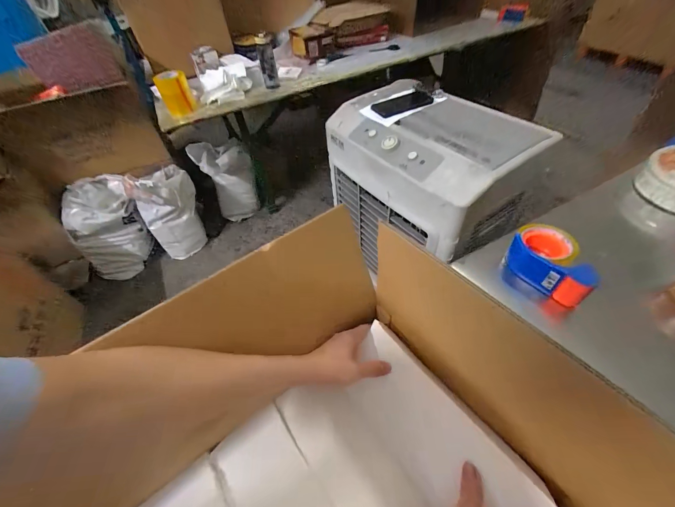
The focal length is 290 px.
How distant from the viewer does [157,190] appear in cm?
128.2

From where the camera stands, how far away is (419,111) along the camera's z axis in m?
0.748

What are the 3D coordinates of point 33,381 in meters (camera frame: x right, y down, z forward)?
(-0.255, 0.107, 0.240)

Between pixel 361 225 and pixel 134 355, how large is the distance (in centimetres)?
69.3

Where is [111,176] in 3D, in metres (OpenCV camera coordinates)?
(-1.167, -0.399, 1.478)

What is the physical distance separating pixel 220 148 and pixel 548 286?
1657 mm

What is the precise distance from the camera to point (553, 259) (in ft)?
1.580

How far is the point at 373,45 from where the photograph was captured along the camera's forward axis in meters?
1.672

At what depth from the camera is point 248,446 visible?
1.424 ft

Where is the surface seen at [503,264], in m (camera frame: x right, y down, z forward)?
(0.313, 0.020, 0.538)

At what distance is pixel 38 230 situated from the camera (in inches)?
52.55

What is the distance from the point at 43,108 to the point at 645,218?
7.571ft

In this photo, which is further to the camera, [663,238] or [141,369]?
[663,238]

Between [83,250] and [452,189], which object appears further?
[83,250]

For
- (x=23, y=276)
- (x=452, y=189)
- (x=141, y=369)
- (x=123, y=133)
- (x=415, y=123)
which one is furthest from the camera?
(x=123, y=133)

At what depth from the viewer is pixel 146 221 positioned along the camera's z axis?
4.696 ft

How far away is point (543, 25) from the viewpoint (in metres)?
1.719

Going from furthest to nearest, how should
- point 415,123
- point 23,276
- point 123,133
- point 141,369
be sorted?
1. point 123,133
2. point 23,276
3. point 415,123
4. point 141,369

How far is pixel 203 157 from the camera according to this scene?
4.639 feet

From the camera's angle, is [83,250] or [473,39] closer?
[83,250]

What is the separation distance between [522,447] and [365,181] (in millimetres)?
644

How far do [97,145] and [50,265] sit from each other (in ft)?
2.117

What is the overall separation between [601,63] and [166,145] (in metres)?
2.878
